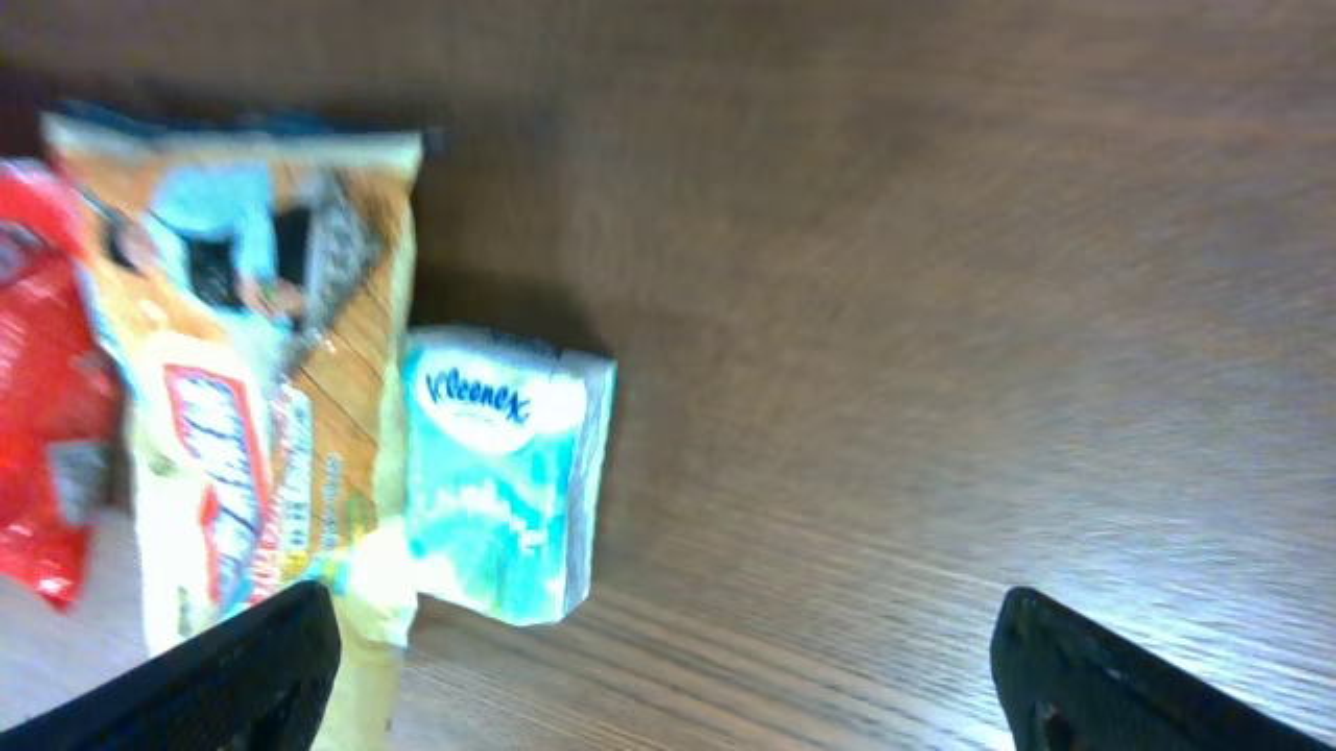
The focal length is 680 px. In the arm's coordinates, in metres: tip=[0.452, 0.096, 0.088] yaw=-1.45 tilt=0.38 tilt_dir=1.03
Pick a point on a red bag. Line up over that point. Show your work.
Red bag: at (57, 374)
Where the gripper would land: (771, 435)
Gap right in the image ≈ -0.256 m
Gap up in the image ≈ 0.003 m
Image right, in the arm's axes = (cos(yaw), sin(yaw)) = (cos(-1.45), sin(-1.45)) = (0.121, -0.993)
Image up, in the arm's axes = (-sin(yaw), cos(yaw)) = (0.993, 0.121)
Move = gap right × image right + gap up × image up = -0.256 × (0.121, -0.993) + 0.003 × (0.993, 0.121) = (-0.028, 0.255) m
Target = tip + move = (0.452, 0.096) + (-0.028, 0.255) = (0.424, 0.351) m
Length of the move = √((-0.028)² + 0.255²) = 0.257 m
Already lined up (within 0.02 m)? 0.257 ≥ 0.02, so no
